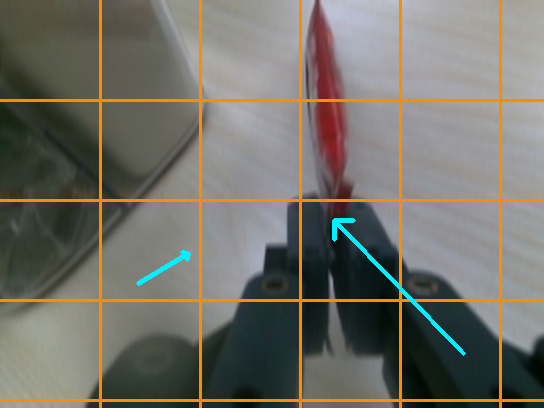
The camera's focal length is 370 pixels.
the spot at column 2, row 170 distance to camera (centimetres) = 12
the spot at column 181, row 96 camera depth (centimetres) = 17
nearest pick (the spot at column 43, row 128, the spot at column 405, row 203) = spot at column 43, row 128
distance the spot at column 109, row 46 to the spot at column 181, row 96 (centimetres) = 4
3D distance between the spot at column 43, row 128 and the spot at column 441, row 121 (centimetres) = 16
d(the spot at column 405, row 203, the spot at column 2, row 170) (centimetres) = 14
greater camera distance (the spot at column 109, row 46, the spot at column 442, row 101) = spot at column 442, row 101
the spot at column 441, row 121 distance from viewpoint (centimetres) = 17
